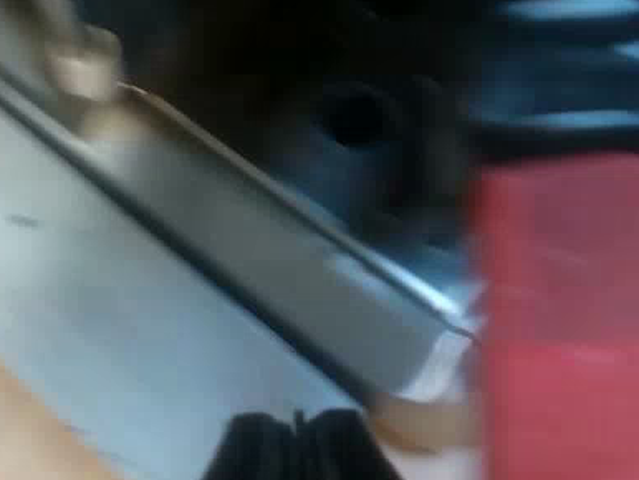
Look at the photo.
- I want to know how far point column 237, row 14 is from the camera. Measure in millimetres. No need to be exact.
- 286 millimetres
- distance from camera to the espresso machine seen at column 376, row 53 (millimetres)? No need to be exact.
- 279 millimetres
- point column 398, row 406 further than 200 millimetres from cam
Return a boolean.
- true
